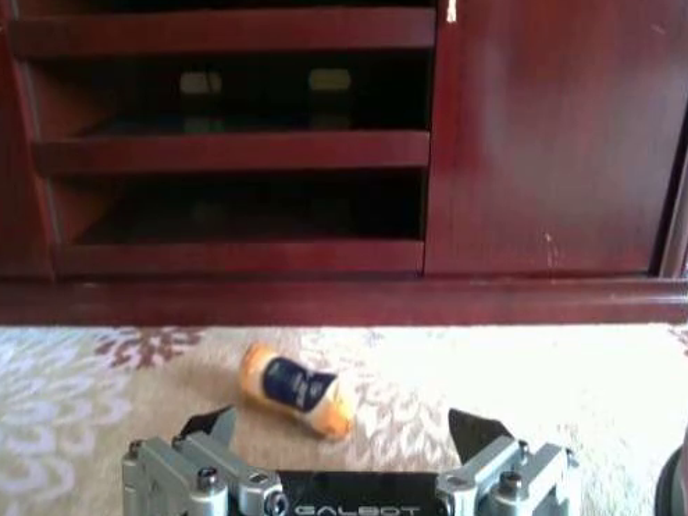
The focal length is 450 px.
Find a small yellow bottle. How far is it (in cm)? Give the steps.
Pixel: (306, 394)
Opposite edges: (242, 361), (353, 417)
Apparent size = sqrt((353 - 242)^2 + (417 - 361)^2) = 124 px
Actual size ≈ 18.1 cm
Depth = focal length * actual size / apparent size = 450 * 18.1 / 124 = 65.7 cm
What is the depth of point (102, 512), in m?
0.542
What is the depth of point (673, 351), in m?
0.781
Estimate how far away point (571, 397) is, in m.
0.694
